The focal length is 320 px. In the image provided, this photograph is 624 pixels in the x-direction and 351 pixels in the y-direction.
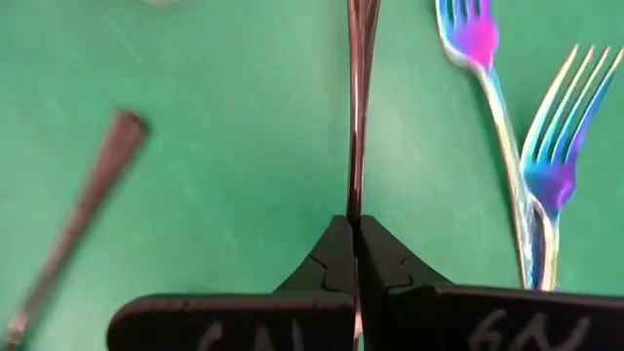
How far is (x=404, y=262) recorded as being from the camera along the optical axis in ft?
0.233

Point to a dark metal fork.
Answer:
[360,107]

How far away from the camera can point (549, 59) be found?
15.5cm

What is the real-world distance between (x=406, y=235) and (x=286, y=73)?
0.100 metres

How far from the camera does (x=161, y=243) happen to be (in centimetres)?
16.1

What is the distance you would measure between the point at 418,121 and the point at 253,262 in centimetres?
10.8

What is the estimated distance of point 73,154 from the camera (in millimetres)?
164

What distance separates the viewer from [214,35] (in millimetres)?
162

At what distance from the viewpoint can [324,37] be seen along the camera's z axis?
15.9 cm

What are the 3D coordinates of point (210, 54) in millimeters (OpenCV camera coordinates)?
(-54, -63, 162)

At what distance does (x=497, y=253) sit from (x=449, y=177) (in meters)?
0.044

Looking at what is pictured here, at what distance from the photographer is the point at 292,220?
0.157 m

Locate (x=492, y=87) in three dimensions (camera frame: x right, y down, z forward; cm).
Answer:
(8.6, -4.3, 15.1)

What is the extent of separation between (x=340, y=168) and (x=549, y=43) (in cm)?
12.1

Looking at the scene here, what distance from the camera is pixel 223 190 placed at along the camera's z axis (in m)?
0.160
